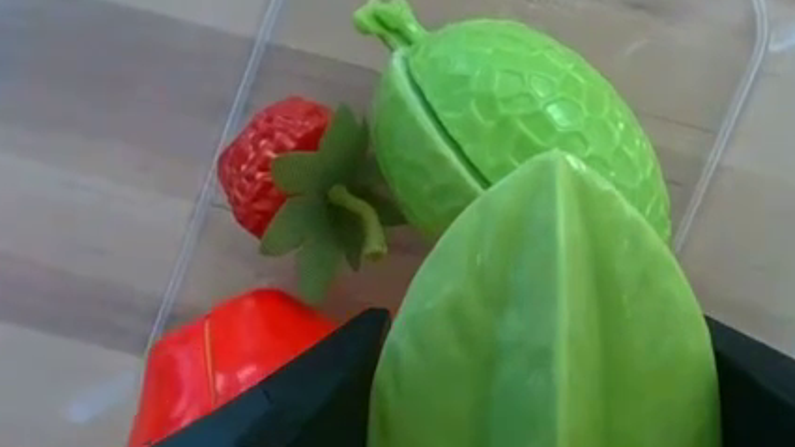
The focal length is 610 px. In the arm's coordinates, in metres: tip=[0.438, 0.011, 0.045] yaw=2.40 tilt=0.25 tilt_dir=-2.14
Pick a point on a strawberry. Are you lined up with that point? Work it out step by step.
Strawberry: pixel (270, 156)
Going straight down, the gripper lands at: (531, 336)
Error right in the image ≈ -0.050 m
Error up in the image ≈ 0.033 m
Image right, in the arm's axes = (cos(yaw), sin(yaw)) = (cos(2.40), sin(2.40)) = (-0.737, 0.675)
Image up, in the arm's axes = (-sin(yaw), cos(yaw)) = (-0.675, -0.737)
Move = error right * image right + error up * image up = -0.050 * (-0.737, 0.675) + 0.033 * (-0.675, -0.737) = (0.015, -0.058) m
Goal = tip + move = (0.438, 0.011) + (0.015, -0.058) = (0.453, -0.047) m
Length of the move = sqrt(0.015^2 + (-0.058)^2) = 0.060 m
Lined up (within 0.02 m)? 0.060 >= 0.02, so no
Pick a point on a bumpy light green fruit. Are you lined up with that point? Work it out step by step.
Bumpy light green fruit: pixel (513, 100)
Going straight down, the gripper lands at: (531, 336)
Error right in the image ≈ -0.003 m
Error up in the image ≈ 0.042 m
Image right, in the arm's axes = (cos(yaw), sin(yaw)) = (cos(2.40), sin(2.40)) = (-0.737, 0.675)
Image up, in the arm's axes = (-sin(yaw), cos(yaw)) = (-0.675, -0.737)
Move = error right * image right + error up * image up = -0.003 * (-0.737, 0.675) + 0.042 * (-0.675, -0.737) = (-0.026, -0.033) m
Goal = tip + move = (0.438, 0.011) + (-0.026, -0.033) = (0.412, -0.022) m
Length of the move = sqrt((-0.026)^2 + (-0.033)^2) = 0.042 m
Lined up (within 0.02 m)? 0.042 >= 0.02, so no
